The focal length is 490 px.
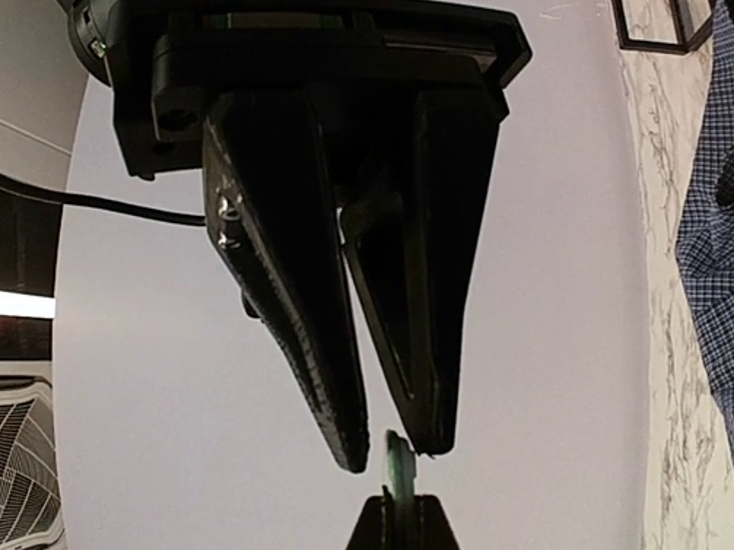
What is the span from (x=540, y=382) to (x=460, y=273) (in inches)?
21.12

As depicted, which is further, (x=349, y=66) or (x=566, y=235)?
(x=566, y=235)

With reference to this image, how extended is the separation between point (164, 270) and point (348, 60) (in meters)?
0.716

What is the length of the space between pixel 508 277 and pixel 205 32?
22.34 inches

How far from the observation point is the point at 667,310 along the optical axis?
1.534ft

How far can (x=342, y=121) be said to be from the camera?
4.13 inches

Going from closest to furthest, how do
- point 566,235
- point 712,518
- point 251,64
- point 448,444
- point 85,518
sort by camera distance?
point 251,64 → point 448,444 → point 712,518 → point 566,235 → point 85,518

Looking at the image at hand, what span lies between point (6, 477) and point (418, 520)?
2339mm

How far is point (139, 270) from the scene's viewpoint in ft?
2.440

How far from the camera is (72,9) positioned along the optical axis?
159 millimetres

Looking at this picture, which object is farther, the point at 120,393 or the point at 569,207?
the point at 120,393

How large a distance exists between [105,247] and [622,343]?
2.655 feet

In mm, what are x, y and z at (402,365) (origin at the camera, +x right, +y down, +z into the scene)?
(9, 23, 122)

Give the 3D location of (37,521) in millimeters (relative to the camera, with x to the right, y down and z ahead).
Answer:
(-1525, 1130, 1726)

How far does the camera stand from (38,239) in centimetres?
222.9

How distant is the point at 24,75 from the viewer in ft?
5.474

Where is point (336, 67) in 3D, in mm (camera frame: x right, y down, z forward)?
(-6, -40, 89)

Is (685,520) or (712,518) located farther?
(685,520)

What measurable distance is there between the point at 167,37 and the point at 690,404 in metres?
0.500

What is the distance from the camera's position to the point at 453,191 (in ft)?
0.328

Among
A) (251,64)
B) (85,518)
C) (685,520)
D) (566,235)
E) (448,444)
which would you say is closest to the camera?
(251,64)

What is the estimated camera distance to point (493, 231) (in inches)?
24.39

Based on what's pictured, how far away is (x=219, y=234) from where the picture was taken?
12.3cm
